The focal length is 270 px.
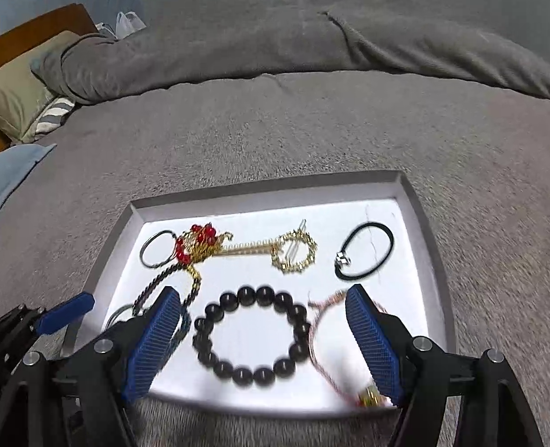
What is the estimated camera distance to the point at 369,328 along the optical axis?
0.298 ft

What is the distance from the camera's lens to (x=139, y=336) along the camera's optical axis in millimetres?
77

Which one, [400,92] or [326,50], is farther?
[326,50]

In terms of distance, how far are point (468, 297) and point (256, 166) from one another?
0.270m

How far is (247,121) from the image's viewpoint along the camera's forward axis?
0.415m

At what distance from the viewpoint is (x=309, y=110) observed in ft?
1.328

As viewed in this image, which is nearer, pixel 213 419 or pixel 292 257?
pixel 213 419

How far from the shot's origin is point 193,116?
472 millimetres

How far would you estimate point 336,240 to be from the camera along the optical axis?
23.4 cm

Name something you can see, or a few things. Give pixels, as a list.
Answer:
- pink cord bracelet (324, 339)
- black bead bracelet (253, 335)

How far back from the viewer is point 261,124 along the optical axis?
0.400m

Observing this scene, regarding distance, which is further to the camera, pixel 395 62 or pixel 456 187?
pixel 395 62

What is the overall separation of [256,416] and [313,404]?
0.039 m

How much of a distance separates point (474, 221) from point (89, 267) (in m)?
0.422

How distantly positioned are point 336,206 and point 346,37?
1.458 ft

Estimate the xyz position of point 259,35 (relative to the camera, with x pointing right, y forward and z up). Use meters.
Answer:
(-0.031, 0.537, 0.445)

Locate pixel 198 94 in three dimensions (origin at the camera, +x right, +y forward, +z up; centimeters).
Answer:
(-16.5, 53.8, 28.4)

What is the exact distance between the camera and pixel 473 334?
0.152m
